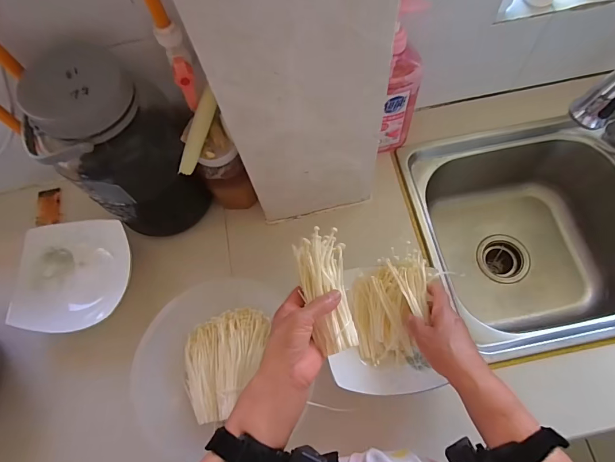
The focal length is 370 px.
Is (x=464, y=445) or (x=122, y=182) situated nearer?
(x=464, y=445)

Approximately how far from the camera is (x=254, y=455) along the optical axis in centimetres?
33.5

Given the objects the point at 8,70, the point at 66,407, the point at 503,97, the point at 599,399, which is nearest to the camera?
the point at 8,70

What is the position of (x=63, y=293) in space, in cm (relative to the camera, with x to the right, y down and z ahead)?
(-40.1, 10.3, 61.0)

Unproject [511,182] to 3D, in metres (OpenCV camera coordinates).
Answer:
(0.447, -0.105, 0.791)

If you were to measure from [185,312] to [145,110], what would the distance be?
0.295 meters

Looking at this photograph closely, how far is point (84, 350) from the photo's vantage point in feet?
2.156

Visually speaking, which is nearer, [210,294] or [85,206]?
[210,294]

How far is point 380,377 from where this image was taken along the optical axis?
51.0cm

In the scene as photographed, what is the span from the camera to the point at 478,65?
659 mm

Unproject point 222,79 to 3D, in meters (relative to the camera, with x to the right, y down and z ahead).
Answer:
(-0.083, -0.146, 0.363)

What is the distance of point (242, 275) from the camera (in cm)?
61.9

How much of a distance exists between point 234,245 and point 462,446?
1.452 ft

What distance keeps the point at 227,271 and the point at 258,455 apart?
0.330m

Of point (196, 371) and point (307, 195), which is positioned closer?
point (196, 371)

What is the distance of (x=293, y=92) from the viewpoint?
394 mm

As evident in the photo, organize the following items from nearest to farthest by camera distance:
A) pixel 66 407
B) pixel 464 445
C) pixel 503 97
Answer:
pixel 464 445, pixel 66 407, pixel 503 97

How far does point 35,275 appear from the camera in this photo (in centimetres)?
59.9

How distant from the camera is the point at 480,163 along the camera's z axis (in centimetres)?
77.8

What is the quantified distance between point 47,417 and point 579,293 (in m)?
1.032

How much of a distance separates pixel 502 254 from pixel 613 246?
7.89 inches

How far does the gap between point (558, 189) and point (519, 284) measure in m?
0.216

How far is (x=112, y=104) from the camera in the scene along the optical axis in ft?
1.432
